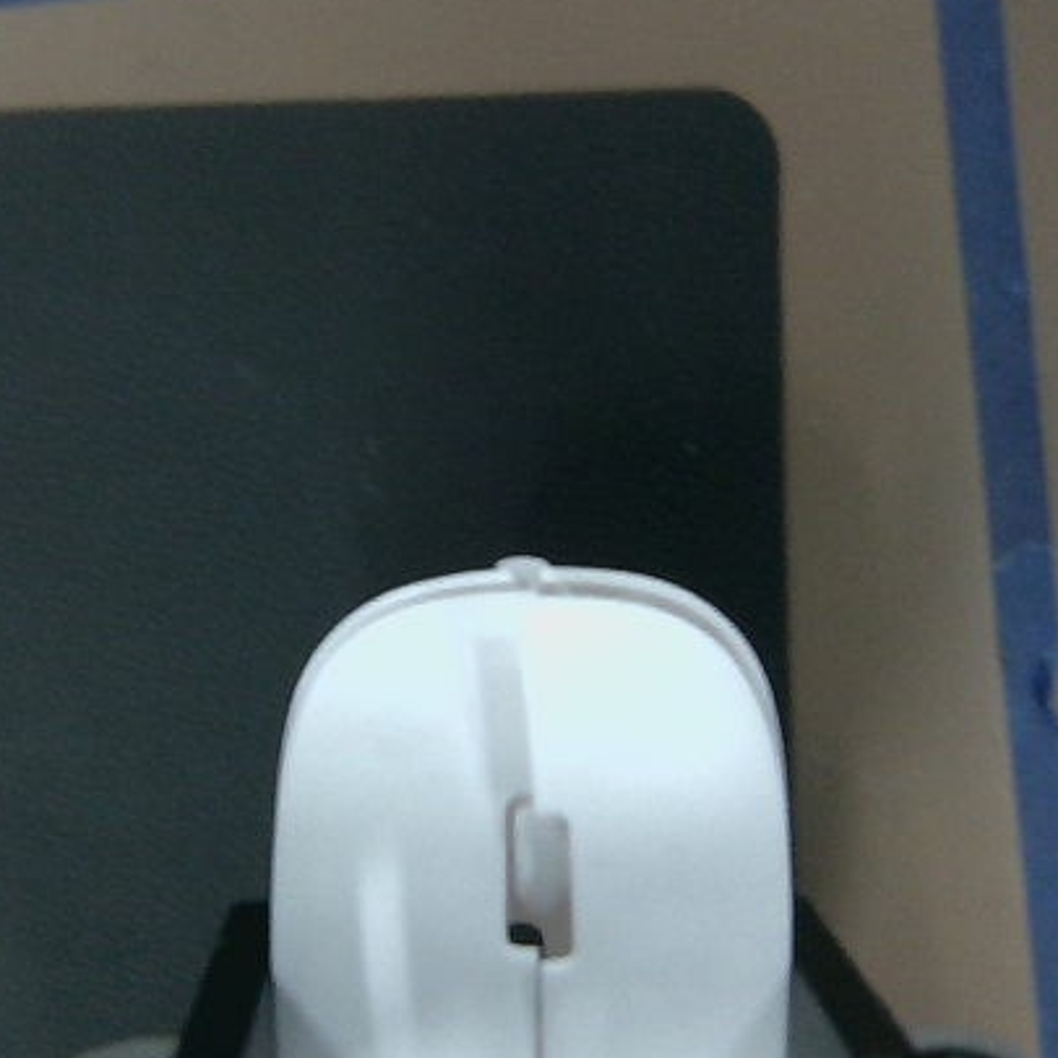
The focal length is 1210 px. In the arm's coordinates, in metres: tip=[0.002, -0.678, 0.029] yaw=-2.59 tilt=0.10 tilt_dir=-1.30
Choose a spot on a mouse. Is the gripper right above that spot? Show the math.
Mouse: at (530, 863)
Spot straight below the gripper: (516, 960)
Error right in the picture ≈ -0.001 m
Error up in the picture ≈ 0.023 m
Picture right, in the arm's axes = (cos(yaw), sin(yaw)) = (cos(-2.59), sin(-2.59)) = (-0.852, -0.524)
Picture up, in the arm's axes = (-sin(yaw), cos(yaw)) = (0.524, -0.852)
Move = error right × picture right + error up × picture up = -0.001 × (-0.852, -0.524) + 0.023 × (0.524, -0.852) = (0.013, -0.019) m
Goal = tip + move = (0.002, -0.678) + (0.013, -0.019) = (0.015, -0.697) m
Length of the move = √(0.013² + (-0.019)²) = 0.023 m
Lined up (within 0.02 m)? 0.023 ≥ 0.02, so no
